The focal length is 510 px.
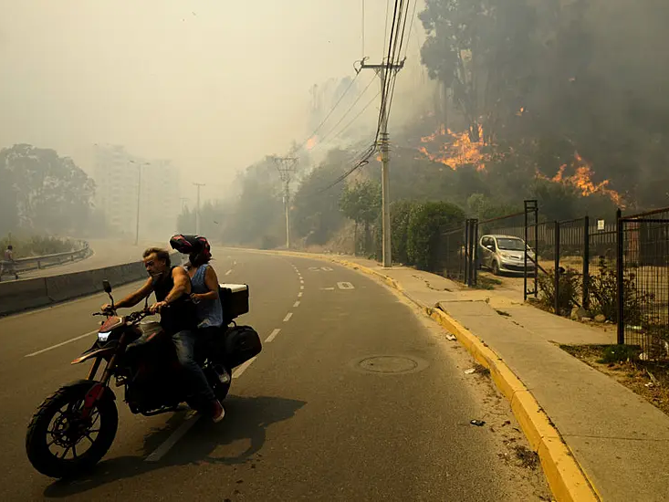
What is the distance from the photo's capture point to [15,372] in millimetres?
7754

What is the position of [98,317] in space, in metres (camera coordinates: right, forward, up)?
(-6.26, 13.48, -1.75)

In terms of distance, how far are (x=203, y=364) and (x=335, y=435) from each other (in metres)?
1.61

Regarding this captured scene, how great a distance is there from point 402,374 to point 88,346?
6187 millimetres

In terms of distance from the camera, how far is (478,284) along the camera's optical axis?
802 inches

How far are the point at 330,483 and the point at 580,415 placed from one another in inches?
107

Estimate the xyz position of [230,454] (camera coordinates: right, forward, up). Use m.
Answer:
(-0.94, 4.62, -1.85)

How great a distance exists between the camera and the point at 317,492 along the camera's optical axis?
3886 millimetres

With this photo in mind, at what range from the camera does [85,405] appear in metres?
4.26

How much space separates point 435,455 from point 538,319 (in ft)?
25.9

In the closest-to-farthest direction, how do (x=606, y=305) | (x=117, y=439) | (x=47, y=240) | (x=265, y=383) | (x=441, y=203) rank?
(x=117, y=439)
(x=265, y=383)
(x=606, y=305)
(x=441, y=203)
(x=47, y=240)

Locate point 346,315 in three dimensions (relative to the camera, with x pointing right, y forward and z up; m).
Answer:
(0.31, 13.55, -1.71)

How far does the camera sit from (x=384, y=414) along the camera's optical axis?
18.6ft

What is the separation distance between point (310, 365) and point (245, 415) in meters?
2.43

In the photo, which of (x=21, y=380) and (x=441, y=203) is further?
(x=441, y=203)

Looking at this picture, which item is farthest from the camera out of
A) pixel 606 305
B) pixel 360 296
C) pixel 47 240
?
pixel 47 240

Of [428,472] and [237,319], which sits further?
[237,319]

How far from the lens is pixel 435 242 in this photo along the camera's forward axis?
2710 cm

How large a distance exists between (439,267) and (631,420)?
855 inches

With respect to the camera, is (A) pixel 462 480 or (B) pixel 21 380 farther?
(B) pixel 21 380

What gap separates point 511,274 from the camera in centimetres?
2379

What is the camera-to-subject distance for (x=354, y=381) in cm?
711

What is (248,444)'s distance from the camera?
191 inches
